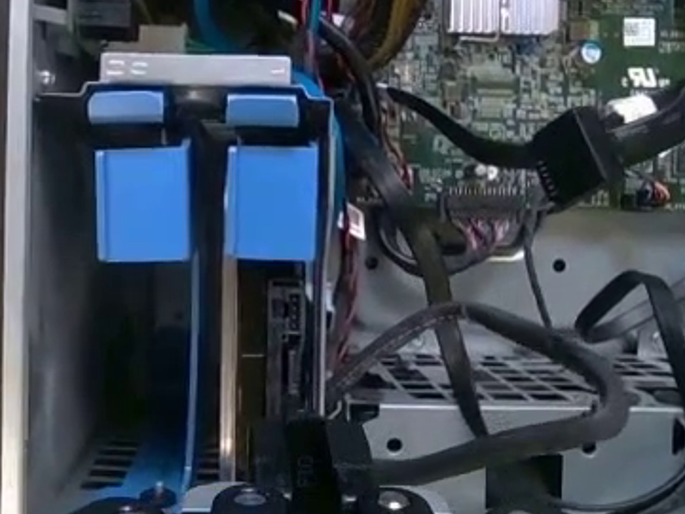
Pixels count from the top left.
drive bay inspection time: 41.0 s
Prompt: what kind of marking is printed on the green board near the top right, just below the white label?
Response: It's a white logo that looks like a backwards R joined to a U.

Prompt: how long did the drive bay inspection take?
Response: 41.0 s

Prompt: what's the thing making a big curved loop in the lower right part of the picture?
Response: It's a thick black cable.

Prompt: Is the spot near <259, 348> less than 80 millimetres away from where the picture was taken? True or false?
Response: False.

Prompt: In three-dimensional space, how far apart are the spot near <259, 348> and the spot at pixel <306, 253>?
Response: 26 millimetres.

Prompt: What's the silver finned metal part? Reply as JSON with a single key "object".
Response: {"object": "heatsink"}

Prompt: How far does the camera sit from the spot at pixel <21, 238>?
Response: 155 millimetres.

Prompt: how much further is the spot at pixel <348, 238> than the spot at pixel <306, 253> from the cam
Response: 88 millimetres.

